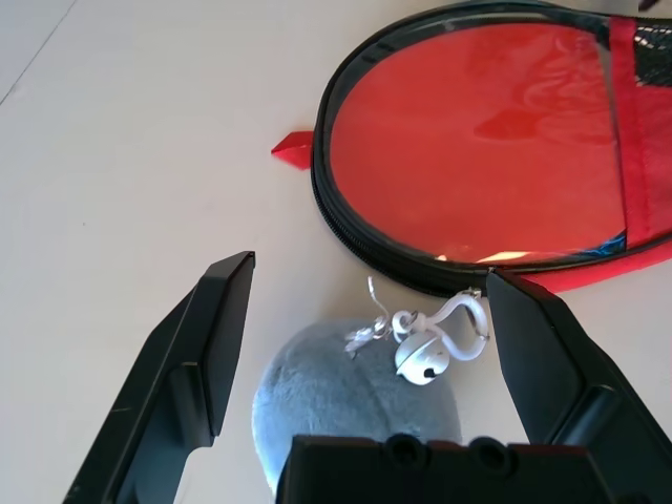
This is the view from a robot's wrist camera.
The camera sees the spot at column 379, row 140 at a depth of 23.0 centimeters.
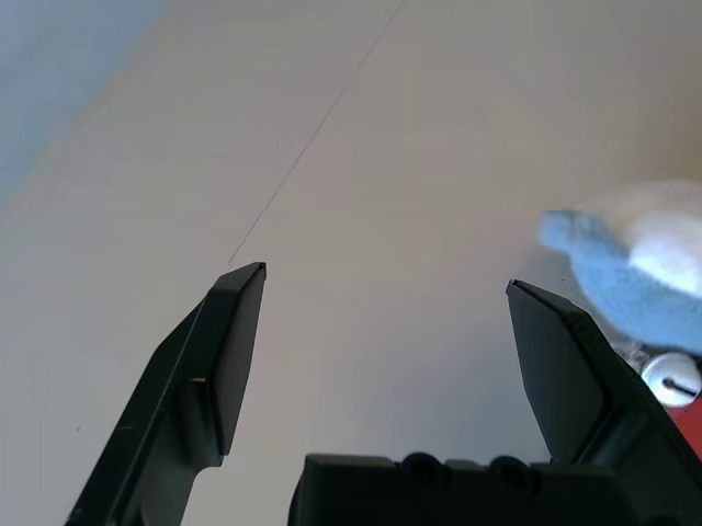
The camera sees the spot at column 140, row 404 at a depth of 7.3 centimeters.
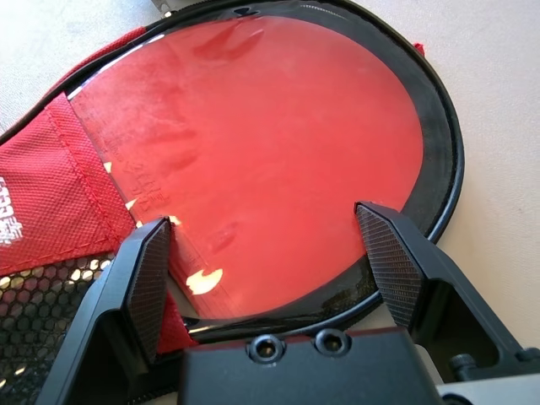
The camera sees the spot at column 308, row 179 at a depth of 13.6 centimeters.
